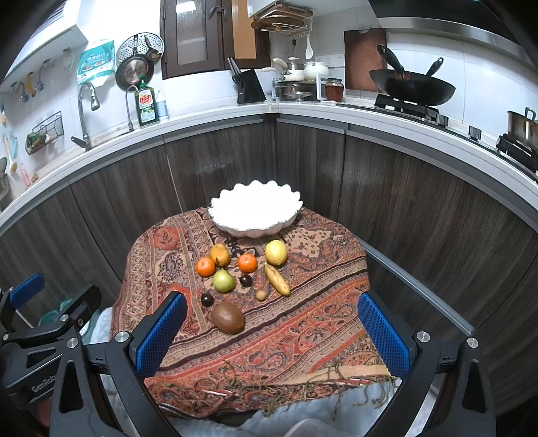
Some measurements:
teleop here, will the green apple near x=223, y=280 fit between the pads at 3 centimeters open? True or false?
false
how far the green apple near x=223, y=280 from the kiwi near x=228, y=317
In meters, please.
0.098 meters
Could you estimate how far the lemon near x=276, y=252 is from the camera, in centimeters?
47.9 centimeters
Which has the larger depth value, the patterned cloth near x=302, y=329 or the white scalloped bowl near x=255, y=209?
the white scalloped bowl
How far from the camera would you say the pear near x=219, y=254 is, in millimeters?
498 millimeters
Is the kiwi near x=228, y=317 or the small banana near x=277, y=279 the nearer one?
the kiwi
